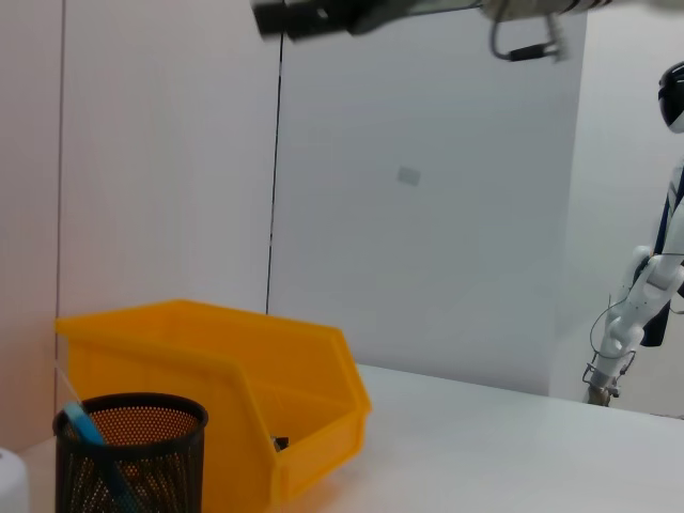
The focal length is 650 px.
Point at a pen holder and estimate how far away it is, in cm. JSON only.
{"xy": [129, 461], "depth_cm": 33.0}
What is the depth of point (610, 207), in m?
2.287
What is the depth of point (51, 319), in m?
0.571
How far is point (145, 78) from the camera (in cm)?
64.9
